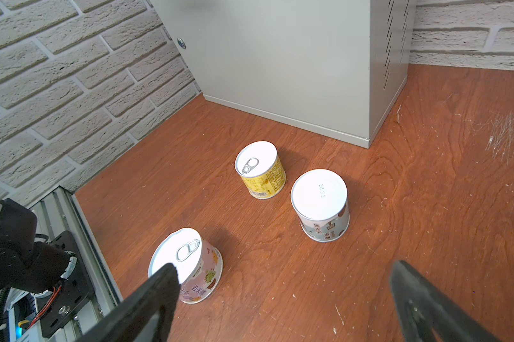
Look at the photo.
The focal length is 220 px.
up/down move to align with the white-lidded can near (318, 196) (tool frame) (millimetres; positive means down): 92
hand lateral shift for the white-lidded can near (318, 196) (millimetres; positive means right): 50
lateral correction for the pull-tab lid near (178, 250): left
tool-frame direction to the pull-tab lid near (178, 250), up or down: down
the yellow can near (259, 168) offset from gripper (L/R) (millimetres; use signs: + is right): -36
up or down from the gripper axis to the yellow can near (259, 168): down
